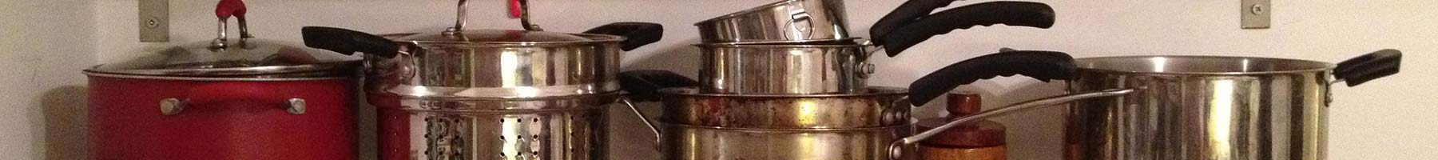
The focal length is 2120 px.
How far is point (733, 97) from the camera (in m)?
1.92
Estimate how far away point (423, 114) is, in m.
1.96
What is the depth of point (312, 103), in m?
2.02
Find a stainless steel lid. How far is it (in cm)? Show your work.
Pixel: (236, 62)
Edges: (86, 71), (357, 59)
Size in pixels = sqrt((357 - 86)^2 + (71 - 59)^2) = 271 px
Real size ≈ 25.6 cm
Depth = focal length * real size / size in pixels = 2120 * 25.6 / 271 = 200.3 cm
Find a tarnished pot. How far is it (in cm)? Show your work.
Pixel: (787, 110)
Edges: (666, 110), (907, 110)
Size in pixels = 907 - 666 = 241 px
Real size ≈ 22.0 cm
Depth = focal length * real size / size in pixels = 2120 * 22.0 / 241 = 193.5 cm
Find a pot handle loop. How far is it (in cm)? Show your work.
Pixel: (992, 70)
Edges: (909, 87), (1073, 58)
Size in pixels = sqrt((1073 - 909)^2 + (87 - 58)^2) = 167 px
Real size ≈ 14.8 cm
Depth = focal length * real size / size in pixels = 2120 * 14.8 / 167 = 187.9 cm
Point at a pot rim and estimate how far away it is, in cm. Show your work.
Pixel: (203, 78)
Edges: (85, 72), (347, 78)
Size in pixels = sqrt((347 - 85)^2 + (78 - 72)^2) = 262 px
Real size ≈ 24.5 cm
Depth = focal length * real size / size in pixels = 2120 * 24.5 / 262 = 198.2 cm
